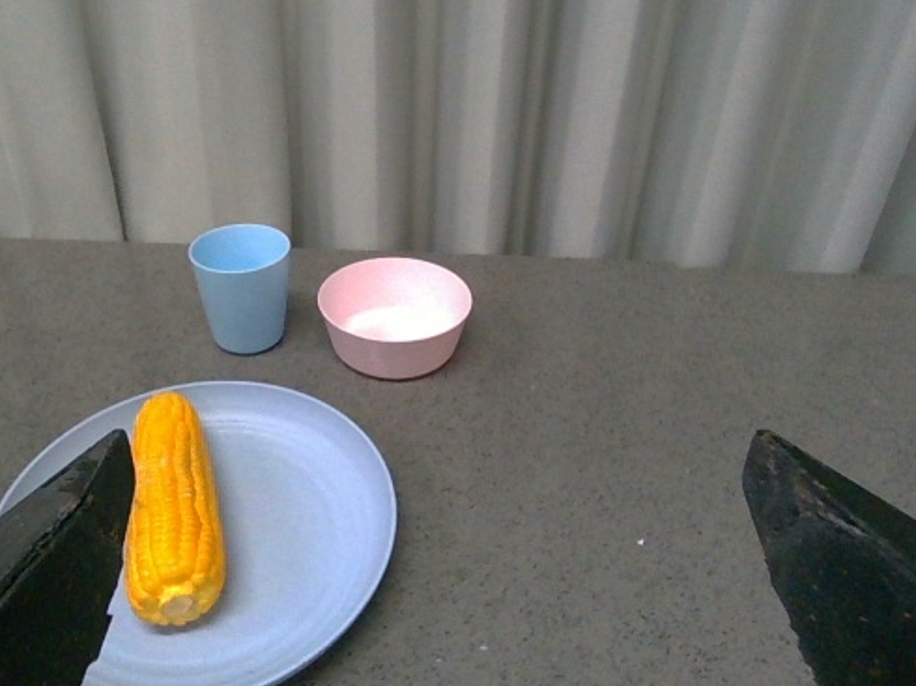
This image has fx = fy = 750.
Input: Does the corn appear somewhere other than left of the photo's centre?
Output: No.
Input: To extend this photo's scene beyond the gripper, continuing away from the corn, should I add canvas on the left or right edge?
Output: Right.
